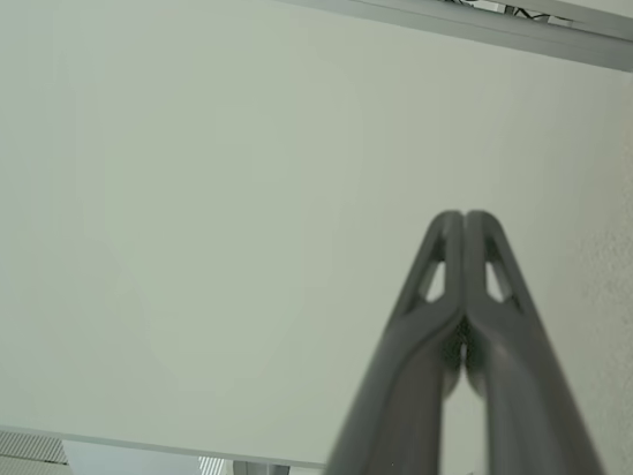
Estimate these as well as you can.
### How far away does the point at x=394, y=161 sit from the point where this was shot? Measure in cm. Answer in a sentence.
The distance between the lens and the point at x=394, y=161 is 76.1 cm.

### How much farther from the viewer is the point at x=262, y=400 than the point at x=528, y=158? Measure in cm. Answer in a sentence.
From the viewpoint, the point at x=262, y=400 is farther than the point at x=528, y=158 by approximately 43.8 cm.

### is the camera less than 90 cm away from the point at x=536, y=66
Yes

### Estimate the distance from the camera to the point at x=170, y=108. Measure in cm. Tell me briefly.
The point at x=170, y=108 is at a depth of 79.2 cm.

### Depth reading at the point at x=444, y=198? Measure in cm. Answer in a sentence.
The point at x=444, y=198 has a depth from the camera of 77.5 cm.

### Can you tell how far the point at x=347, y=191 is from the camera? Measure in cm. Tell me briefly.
The depth at the point at x=347, y=191 is 81.0 cm.

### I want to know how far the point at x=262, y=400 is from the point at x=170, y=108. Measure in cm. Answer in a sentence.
A string stretched from the point at x=262, y=400 to the point at x=170, y=108 would measure 59.7 cm.

